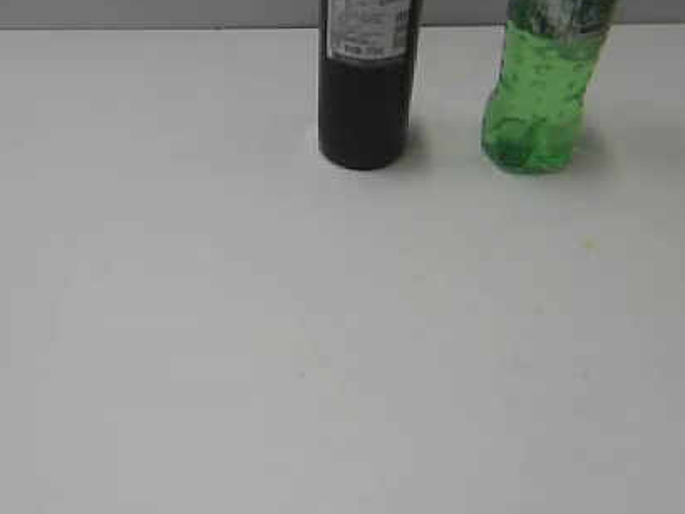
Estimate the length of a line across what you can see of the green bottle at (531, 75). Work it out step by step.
True size ≈ 5.0 cm
Opposite edges: (501, 68), (585, 87)
Size in the image = √((585 − 501)² + (87 − 68)²) = 86 px
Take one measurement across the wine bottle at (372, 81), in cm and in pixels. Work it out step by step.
True size ≈ 5.5 cm
Opposite edges: (321, 80), (411, 82)
Size in the image = √((411 − 321)² + (82 − 80)²) = 90 px
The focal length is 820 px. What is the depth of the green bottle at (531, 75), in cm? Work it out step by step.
Distance from the camera = focal length × true size / size in the image = 820 × 5.0 / 86 = 47.7 cm
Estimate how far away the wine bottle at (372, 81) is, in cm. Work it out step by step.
Distance from the camera = focal length × true size / size in the image = 820 × 5.5 / 90 = 50.1 cm
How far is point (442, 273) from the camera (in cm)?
47.5
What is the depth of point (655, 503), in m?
0.377
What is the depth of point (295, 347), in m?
0.436
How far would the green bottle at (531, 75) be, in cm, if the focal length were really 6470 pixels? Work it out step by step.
Distance from the camera = focal length × true size / size in the image = 6470 × 5.0 / 86 = 376.2 cm
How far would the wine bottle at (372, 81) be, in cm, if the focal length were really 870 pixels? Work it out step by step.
Distance from the camera = focal length × true size / size in the image = 870 × 5.5 / 90 = 53.2 cm
